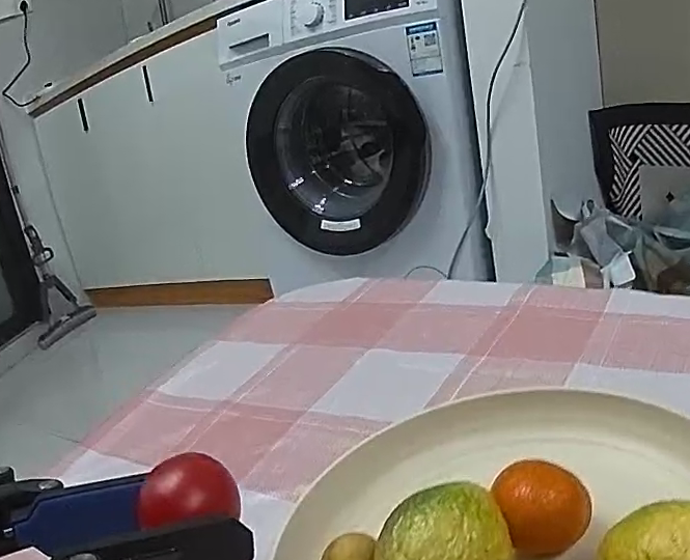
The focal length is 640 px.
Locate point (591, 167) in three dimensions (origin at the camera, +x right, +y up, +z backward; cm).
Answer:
(58.9, 30.1, -149.4)

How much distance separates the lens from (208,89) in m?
1.655

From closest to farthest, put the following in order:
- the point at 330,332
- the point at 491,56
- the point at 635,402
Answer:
the point at 635,402
the point at 330,332
the point at 491,56

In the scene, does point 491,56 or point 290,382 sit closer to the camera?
point 290,382

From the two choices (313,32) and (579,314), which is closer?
(579,314)

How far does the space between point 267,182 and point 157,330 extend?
0.747m

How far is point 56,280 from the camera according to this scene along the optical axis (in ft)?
7.697

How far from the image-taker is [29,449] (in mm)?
1525

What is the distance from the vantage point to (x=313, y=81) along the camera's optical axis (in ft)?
4.457

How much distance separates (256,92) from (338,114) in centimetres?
24.2

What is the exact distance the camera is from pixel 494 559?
186 millimetres

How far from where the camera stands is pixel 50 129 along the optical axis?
7.125 feet

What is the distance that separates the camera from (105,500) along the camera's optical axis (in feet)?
0.564

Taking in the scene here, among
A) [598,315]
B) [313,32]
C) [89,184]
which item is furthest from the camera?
[89,184]

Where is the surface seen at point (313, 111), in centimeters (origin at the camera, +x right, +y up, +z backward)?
(-9.1, 40.8, -150.9)

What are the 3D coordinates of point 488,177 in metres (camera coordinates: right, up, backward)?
(0.279, 0.214, -1.273)

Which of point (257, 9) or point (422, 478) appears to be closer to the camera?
point (422, 478)

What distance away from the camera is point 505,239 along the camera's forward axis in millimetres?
1301

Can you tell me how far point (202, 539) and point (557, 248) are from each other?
4.047 feet

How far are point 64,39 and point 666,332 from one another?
2558mm

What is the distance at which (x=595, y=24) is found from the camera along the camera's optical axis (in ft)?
4.904

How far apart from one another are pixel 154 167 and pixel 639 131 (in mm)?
1382

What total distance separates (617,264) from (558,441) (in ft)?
3.154
